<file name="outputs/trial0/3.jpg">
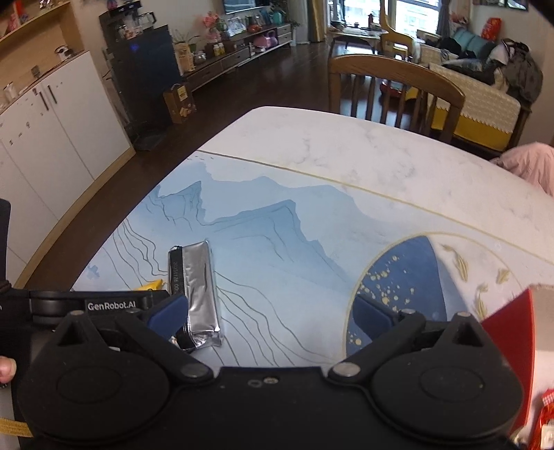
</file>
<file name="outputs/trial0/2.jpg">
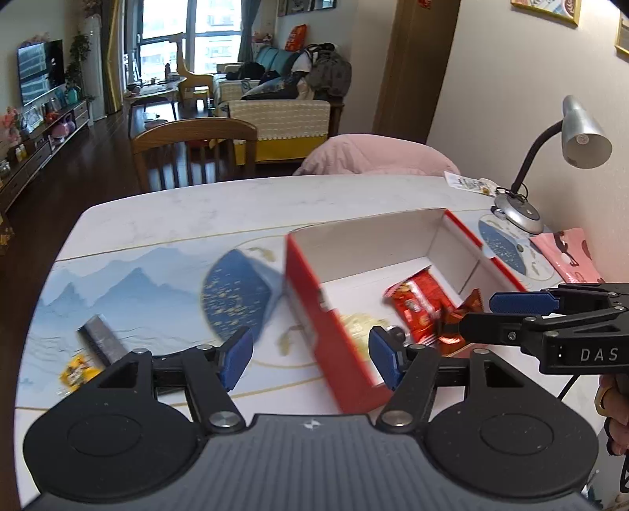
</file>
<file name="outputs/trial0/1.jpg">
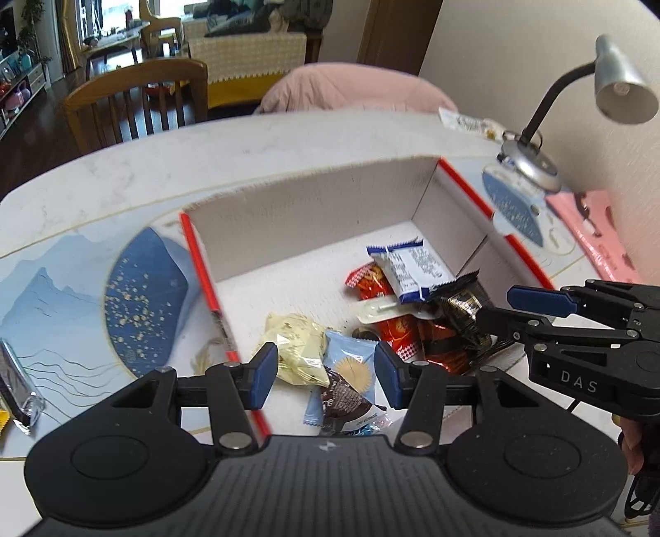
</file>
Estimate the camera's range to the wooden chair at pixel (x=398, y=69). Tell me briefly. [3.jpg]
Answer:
The camera is 60.3 centimetres from the wooden chair at pixel (x=398, y=69).
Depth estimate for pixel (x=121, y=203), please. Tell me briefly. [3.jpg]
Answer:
That's 147.1 centimetres.
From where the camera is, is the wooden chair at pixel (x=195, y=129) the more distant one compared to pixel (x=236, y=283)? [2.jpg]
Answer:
yes
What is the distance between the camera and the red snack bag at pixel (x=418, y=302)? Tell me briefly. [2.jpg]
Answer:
39.7 centimetres, roughly.
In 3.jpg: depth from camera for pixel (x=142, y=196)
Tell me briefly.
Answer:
Maybe 147.9 centimetres.
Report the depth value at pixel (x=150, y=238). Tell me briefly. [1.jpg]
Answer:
Maybe 32.8 centimetres.
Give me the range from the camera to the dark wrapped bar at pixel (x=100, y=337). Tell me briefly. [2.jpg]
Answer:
30.2 centimetres from the camera.
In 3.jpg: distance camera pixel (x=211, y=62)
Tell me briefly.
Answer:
Depth: 211.6 centimetres.
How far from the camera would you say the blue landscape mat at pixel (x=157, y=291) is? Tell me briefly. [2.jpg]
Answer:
Roughly 39.8 centimetres.
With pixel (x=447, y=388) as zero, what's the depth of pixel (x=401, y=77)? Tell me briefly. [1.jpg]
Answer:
by 57.5 centimetres
